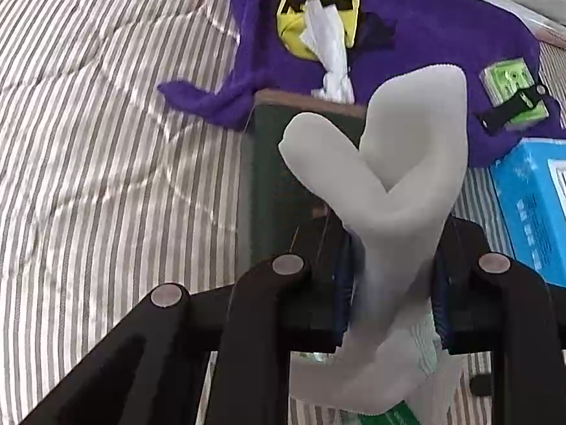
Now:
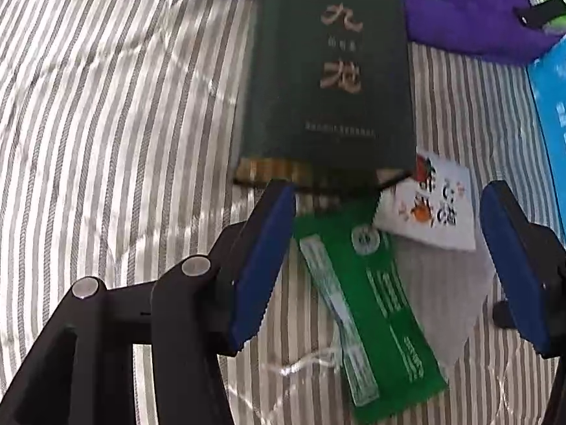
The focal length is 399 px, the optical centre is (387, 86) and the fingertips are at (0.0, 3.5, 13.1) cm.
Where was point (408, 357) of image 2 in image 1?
out of view
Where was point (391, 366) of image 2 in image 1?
out of view
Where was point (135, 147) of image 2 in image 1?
[153, 271]
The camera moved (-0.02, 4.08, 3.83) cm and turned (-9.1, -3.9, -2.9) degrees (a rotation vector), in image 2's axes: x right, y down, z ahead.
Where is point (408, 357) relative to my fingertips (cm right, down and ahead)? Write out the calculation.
In image 1: out of view, so can't triangulate
Estimated depth ≈ 18.0 cm
Right of the camera ≈ 1.1 cm
Down from the camera ≈ 14.7 cm
From the fingertips = (right, down, depth) − fingertips = (1.1, 14.7, 18.0) − (0.0, 3.5, 13.1) = (1.1, 11.2, 4.9) cm
Between the fingers? no
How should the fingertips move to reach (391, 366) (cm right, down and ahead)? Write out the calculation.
In image 1: out of view, so can't triangulate
Estimated depth ≈ 17.3 cm
Right of the camera ≈ 0.2 cm
Down from the camera ≈ 14.8 cm
From the fingertips = (right, down, depth) − fingertips = (0.2, 14.8, 17.3) − (0.0, 3.5, 13.1) = (0.2, 11.3, 4.2) cm
Between the fingers? no
